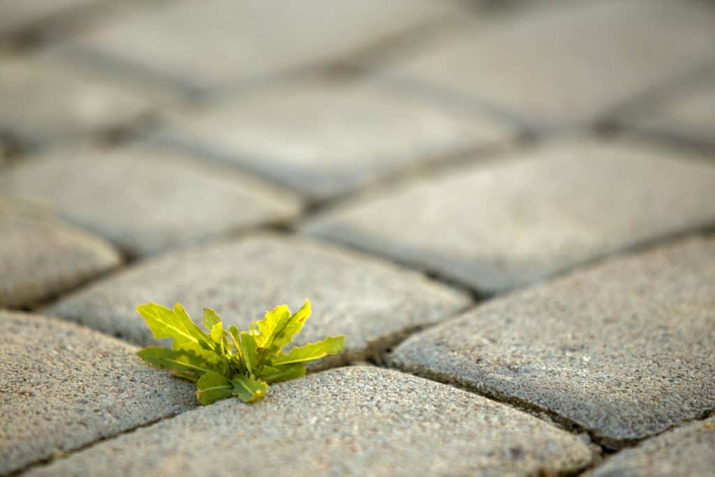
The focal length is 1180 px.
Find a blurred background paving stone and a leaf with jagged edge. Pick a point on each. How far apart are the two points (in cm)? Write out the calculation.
Blurred background paving stone: at (267, 287), depth ≈ 43.6 cm
Leaf with jagged edge: at (177, 360), depth ≈ 36.6 cm
Offset across the image ≈ 3.0 cm
Depth offset = 43.6 - 36.6 = 7.0 cm
Straight-line distance = √(offset across the image² + depth offset²) = √(3.0² + 7.0²) = 7.6 cm
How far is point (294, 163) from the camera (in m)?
0.571
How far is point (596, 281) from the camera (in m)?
0.441
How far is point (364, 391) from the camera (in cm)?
36.5
